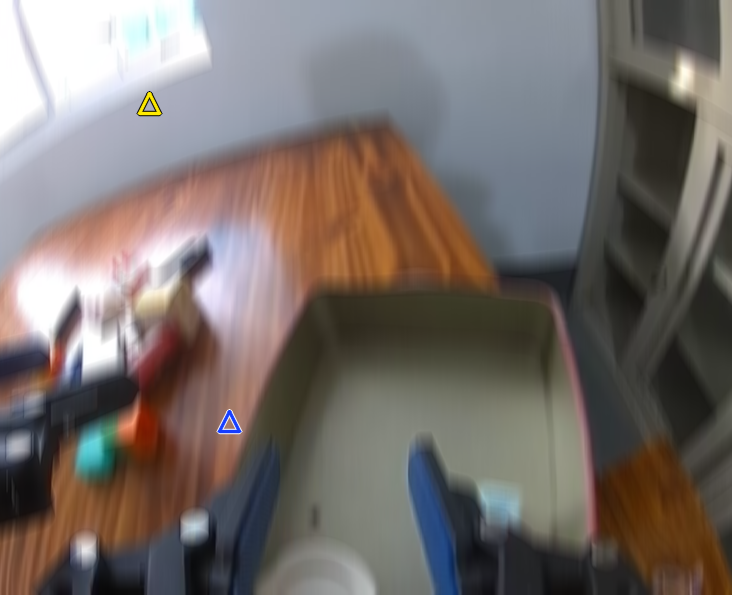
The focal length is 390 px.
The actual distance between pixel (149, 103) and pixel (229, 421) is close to 82.8 centimeters.
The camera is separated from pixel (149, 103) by 72.7 centimeters.
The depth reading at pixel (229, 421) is 27.1 centimeters.
